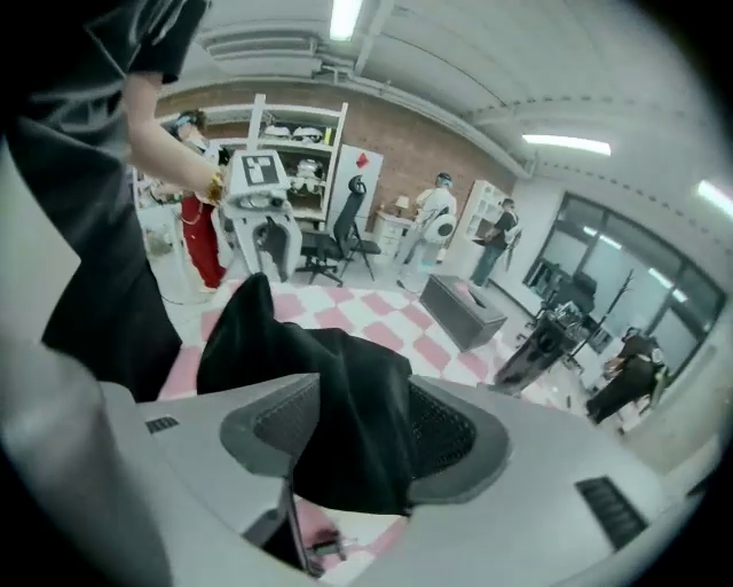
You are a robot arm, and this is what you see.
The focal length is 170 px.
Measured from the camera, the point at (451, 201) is 188.8 cm away.
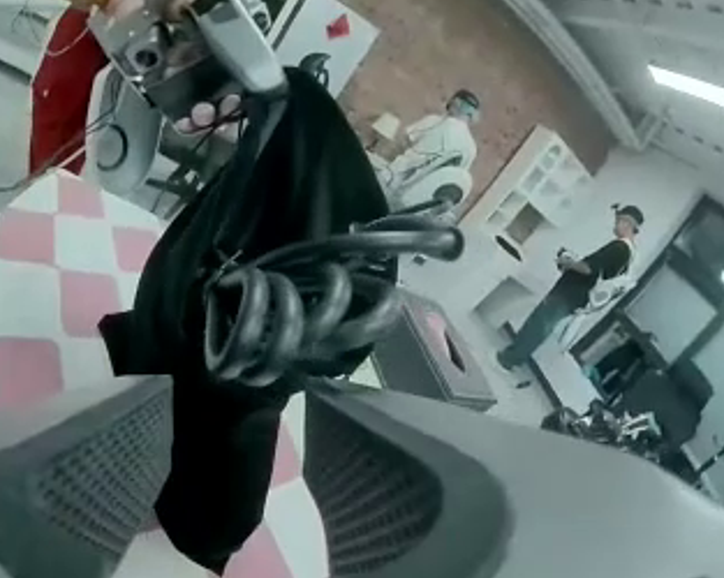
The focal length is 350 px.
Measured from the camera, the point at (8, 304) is 21.2 cm away.
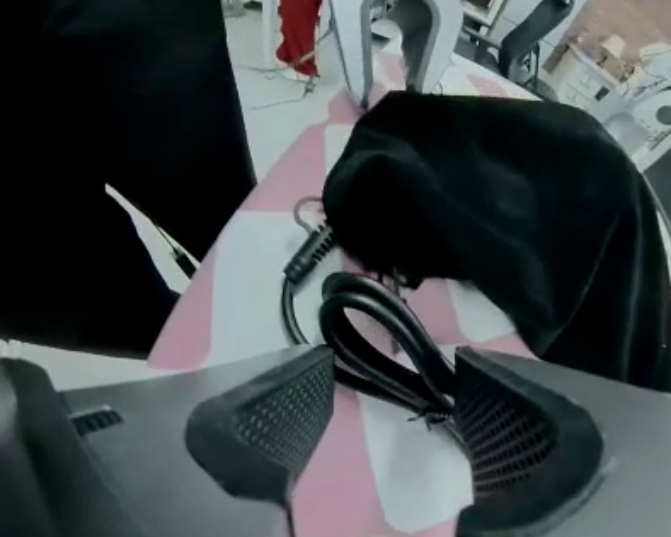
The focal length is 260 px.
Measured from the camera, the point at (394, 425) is 12.3 cm away.
